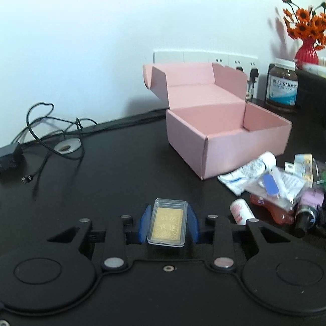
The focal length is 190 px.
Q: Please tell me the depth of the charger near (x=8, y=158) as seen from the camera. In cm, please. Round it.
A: The charger near (x=8, y=158) sits about 26 centimeters away.
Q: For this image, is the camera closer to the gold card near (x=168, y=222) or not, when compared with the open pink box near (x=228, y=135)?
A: yes
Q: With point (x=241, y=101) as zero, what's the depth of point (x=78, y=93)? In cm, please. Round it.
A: Around 5 centimeters deeper.
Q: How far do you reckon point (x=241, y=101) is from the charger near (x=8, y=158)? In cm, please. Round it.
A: Around 46 centimeters, point to point.
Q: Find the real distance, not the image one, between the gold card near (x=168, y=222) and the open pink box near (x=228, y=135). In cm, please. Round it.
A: roughly 13 centimeters
